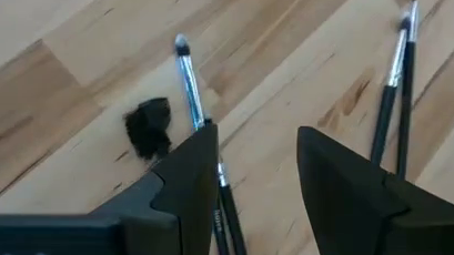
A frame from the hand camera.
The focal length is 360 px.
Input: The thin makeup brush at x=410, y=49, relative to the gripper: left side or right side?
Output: The thin makeup brush at x=410, y=49? right.
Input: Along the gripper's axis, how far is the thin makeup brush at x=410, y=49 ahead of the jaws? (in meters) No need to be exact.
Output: Roughly 0.15 m.
